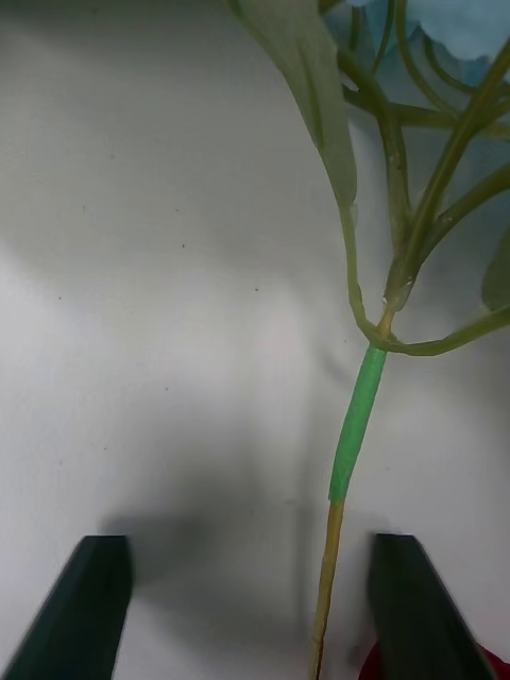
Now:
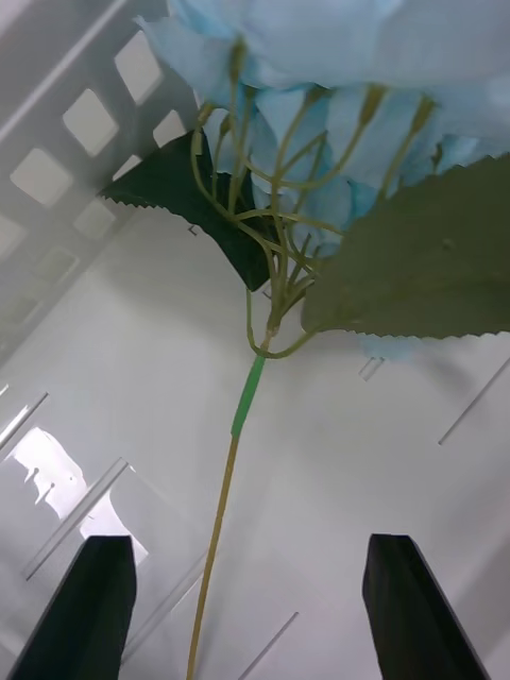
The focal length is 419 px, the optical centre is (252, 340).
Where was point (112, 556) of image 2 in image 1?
on the gripper
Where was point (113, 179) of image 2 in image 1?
out of view
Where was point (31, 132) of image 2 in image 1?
out of view
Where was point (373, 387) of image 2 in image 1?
out of view
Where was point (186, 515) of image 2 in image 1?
out of view
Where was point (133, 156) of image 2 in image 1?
out of view
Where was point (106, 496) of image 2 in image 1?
out of view
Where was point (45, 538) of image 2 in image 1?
out of view
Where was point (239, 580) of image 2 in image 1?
out of view
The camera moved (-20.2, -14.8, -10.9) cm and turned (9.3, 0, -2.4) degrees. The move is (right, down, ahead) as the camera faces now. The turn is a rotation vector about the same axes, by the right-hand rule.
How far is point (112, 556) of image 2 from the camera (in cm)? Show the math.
In image 1: it moves with the camera, so can't triangulate
Depth ≈ 10.6 cm
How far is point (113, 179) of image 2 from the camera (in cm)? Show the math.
In image 1: out of view, so can't triangulate
Depth ≈ 16.7 cm
